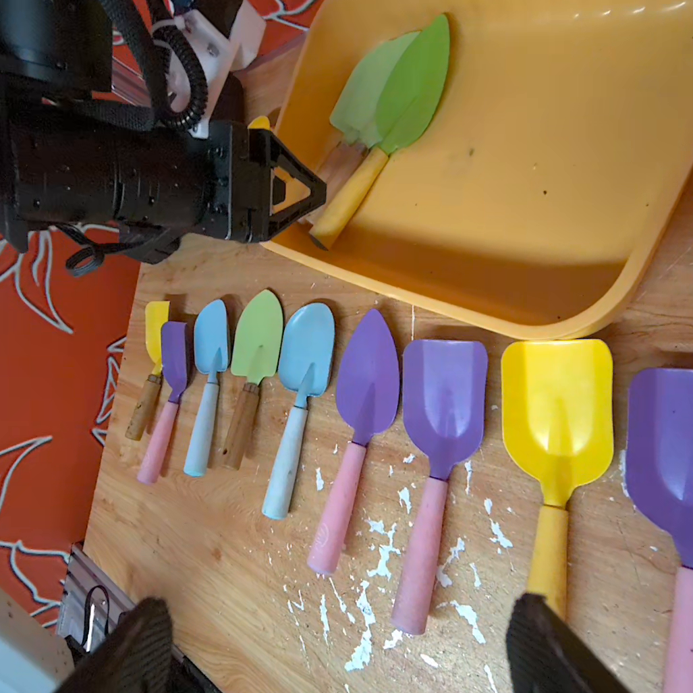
If I exchange the positions of the green blade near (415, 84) and the yellow shovel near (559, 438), which way does the green blade travel in this photo, right or left? right
Which of the yellow shovel or the green blade would a right-to-left scan of the image pass over first? the yellow shovel
Rotating the picture 90 degrees counterclockwise, which would sit farther left, the green blade or the yellow shovel? the green blade
